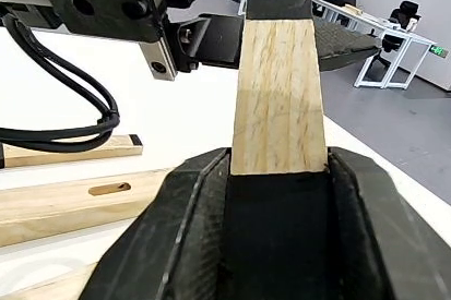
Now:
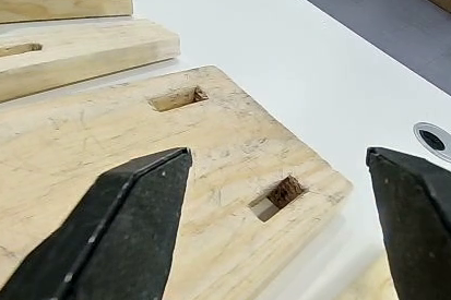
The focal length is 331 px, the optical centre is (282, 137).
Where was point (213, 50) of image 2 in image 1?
hidden
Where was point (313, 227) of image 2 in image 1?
out of view
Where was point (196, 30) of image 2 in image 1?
hidden
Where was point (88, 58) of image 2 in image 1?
hidden
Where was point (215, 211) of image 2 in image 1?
out of view
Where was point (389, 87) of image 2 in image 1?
out of view
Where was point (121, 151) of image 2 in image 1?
out of view
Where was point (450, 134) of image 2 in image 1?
out of view
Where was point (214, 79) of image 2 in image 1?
hidden
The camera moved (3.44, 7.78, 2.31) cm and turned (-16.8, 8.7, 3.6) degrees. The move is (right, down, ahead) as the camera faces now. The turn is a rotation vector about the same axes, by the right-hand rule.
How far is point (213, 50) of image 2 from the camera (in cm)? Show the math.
Same point in image 1: hidden, so can't triangulate
Depth ~ 31.3 cm
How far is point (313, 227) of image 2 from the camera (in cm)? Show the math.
Same point in image 1: out of view, so can't triangulate
Depth ~ 17.4 cm
